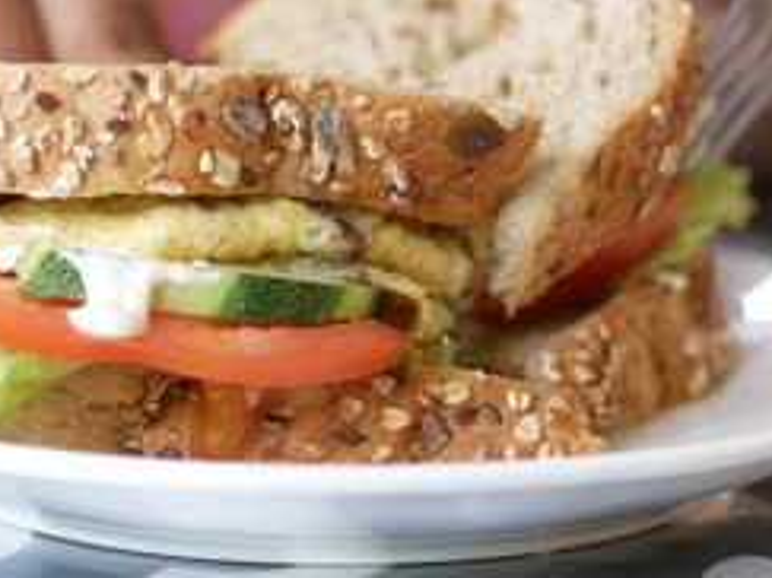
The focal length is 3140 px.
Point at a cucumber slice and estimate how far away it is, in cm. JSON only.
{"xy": [211, 290], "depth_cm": 44.1}
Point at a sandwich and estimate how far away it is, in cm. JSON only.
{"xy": [297, 211], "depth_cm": 46.7}
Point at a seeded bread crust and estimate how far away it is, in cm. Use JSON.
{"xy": [185, 134], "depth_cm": 46.0}
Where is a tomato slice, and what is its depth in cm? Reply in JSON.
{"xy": [157, 344], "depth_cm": 44.0}
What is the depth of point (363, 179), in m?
0.48
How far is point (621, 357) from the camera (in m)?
0.52
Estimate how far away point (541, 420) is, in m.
0.46
